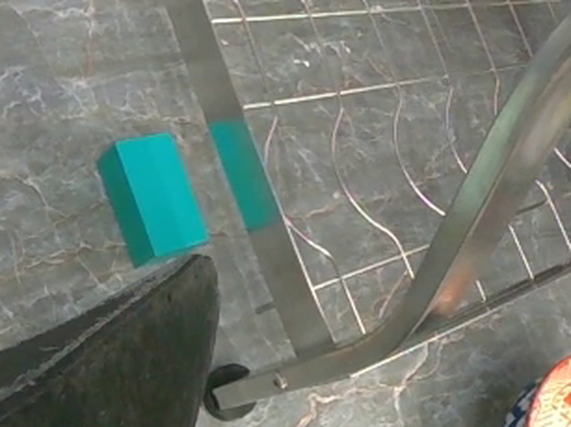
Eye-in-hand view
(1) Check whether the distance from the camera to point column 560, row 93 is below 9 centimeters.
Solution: No.
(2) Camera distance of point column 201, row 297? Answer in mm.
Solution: 146 millimeters.
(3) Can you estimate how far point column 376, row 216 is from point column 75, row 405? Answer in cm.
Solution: 33.9 centimeters.
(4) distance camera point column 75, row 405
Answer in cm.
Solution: 10.1 centimeters.
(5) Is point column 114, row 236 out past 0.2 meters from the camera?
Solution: Yes.
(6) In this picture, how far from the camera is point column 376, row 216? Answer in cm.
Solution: 43.1 centimeters.
